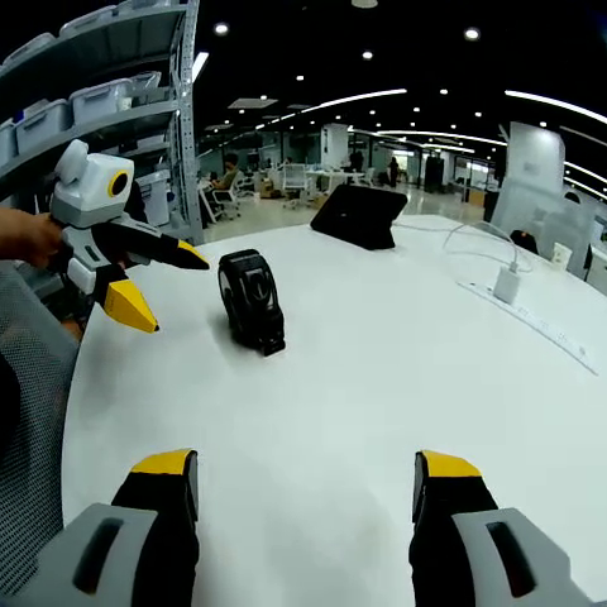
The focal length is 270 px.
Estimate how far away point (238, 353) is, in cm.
26.7
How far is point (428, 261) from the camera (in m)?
0.486
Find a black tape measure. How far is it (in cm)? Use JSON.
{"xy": [248, 291], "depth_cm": 25.0}
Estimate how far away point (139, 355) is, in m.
0.262
